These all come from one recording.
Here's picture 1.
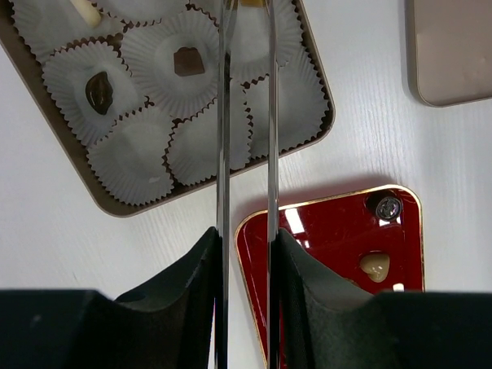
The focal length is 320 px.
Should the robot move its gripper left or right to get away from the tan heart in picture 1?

left

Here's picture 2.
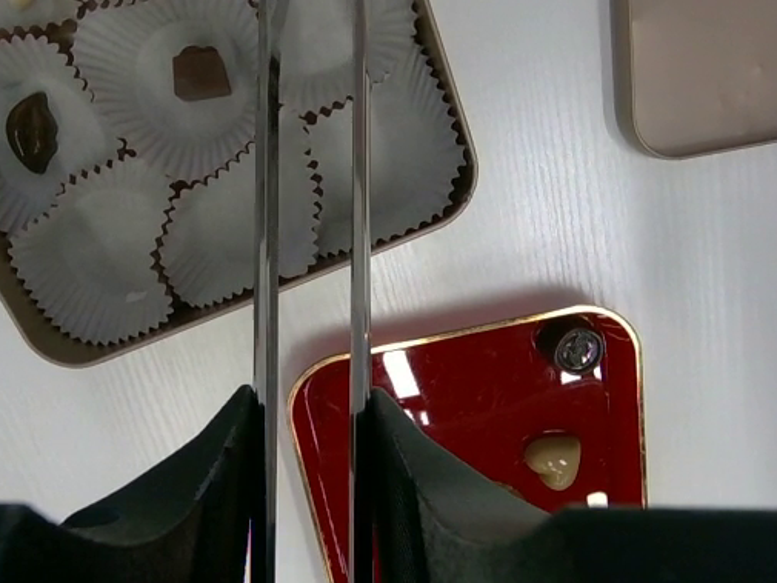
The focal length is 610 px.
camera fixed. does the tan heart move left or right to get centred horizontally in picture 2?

left

